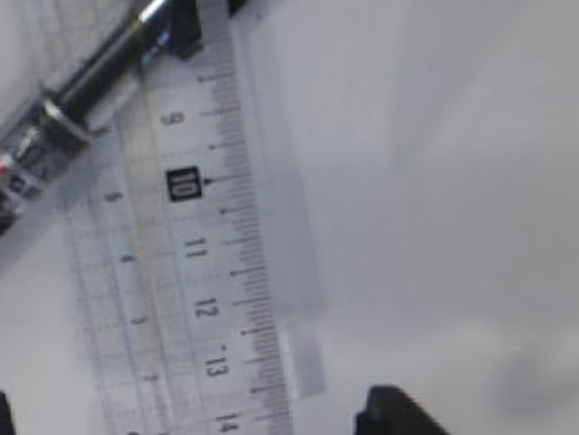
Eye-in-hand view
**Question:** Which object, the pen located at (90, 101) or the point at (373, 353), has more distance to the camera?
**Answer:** the point at (373, 353)

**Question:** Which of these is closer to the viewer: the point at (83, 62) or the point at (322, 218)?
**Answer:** the point at (83, 62)

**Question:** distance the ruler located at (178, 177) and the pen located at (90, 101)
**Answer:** about 20 millimeters

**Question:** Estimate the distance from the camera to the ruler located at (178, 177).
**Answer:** about 140 millimeters

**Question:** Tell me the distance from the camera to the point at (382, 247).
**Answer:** about 157 millimeters

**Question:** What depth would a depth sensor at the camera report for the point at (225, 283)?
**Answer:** about 147 millimeters

